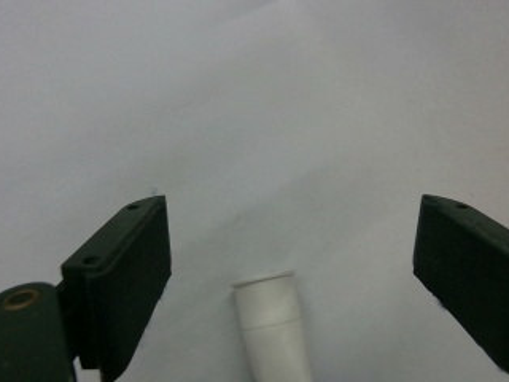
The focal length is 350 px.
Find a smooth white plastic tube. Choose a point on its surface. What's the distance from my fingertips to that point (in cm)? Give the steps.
Where the fingertips would meet: pixel (296, 210), depth ≈ 11.2 cm
Smooth white plastic tube: pixel (266, 295), depth ≈ 12.8 cm
Forward = object depth - fingertip depth = 12.8 - 11.2 = 1.6 cm
Right of the fingertips ≈ -1.0 cm
Down from the fingertips ≈ 3.2 cm
Distance = √(forward² + right² + down²) = √(1.6² + (-1.0)² + 3.2²) = 3.7 cm
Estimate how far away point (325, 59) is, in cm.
19.4
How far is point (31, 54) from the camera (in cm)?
18.6
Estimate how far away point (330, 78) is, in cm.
19.0
